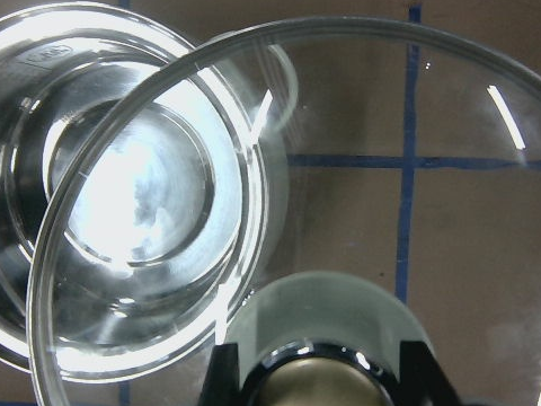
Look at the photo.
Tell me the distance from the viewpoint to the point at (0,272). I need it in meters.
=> Approx. 0.378 meters.
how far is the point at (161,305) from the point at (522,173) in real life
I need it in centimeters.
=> Approx. 30.5 centimeters.
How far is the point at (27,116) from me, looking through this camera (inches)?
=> Approx. 15.5 inches.
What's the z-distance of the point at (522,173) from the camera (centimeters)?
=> Approx. 42.0 centimeters.
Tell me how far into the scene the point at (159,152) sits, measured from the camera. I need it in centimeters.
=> Approx. 41.1 centimeters.
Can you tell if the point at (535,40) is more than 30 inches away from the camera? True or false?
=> False.
